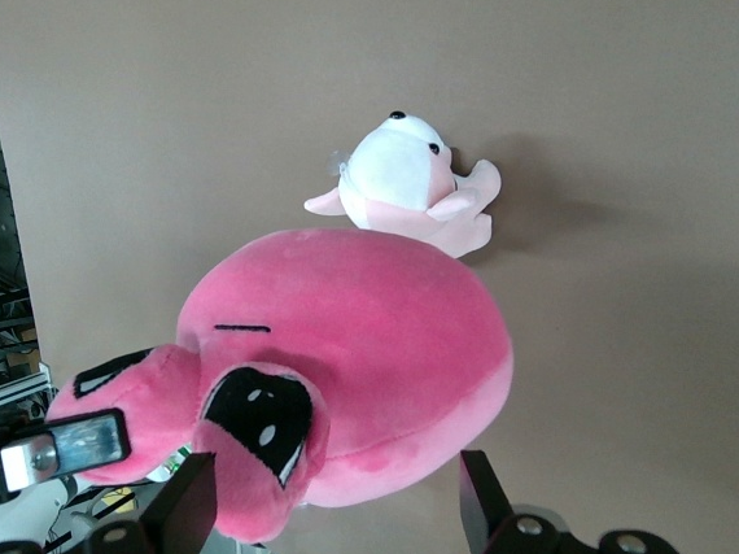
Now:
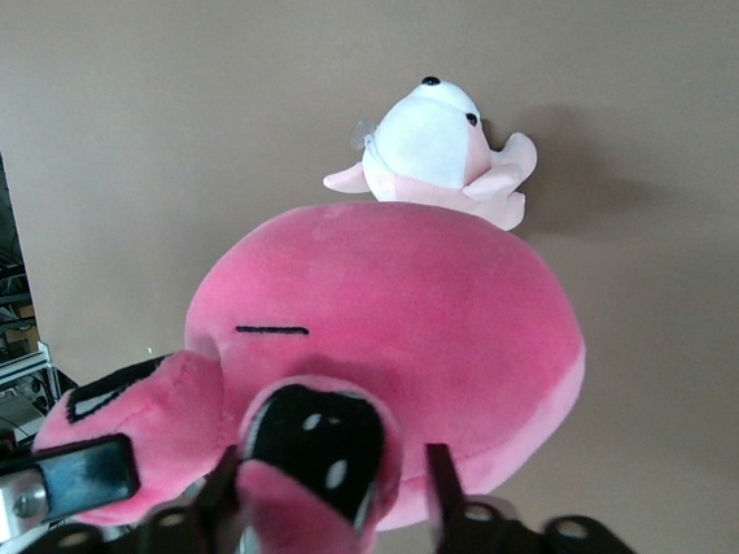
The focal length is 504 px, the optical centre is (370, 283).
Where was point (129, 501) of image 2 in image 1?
[122, 463]
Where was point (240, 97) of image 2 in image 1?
[234, 128]
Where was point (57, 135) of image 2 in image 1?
[63, 163]
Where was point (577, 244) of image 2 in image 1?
[540, 260]
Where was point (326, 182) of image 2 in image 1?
[306, 205]
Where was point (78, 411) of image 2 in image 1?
[82, 389]
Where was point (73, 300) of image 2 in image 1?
[74, 321]
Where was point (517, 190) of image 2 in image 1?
[484, 211]
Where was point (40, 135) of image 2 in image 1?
[47, 164]
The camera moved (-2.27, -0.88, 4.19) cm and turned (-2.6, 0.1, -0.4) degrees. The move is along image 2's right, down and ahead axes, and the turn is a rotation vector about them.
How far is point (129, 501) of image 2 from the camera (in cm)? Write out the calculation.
In image 1: (122, 463)
Lens distortion: small
With the camera's turn undone = (122, 463) rotated by (2.6, -0.1, 0.4) degrees = (123, 436)
Disparity in y = 436 - 501 = -65 px
Pixels from centre = 436 - 283 = 153 px
Depth = (focal length * move down - pixels from centre * move ahead) / disparity = (504 * (-0.88) - 153 * 4.19) / (-65) = (-443.52 - 641.07) / (-65) = -1084.59 / (-65) = 16.7 cm
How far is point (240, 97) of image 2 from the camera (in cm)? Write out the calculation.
In image 1: (234, 128)
Lens distortion: small
With the camera's turn undone = (234, 128) rotated by (2.6, -0.1, 0.4) degrees = (232, 102)
Disparity in x = 232 - 240 = -8 px, too small to triangulate
Depth: about 70.0 cm
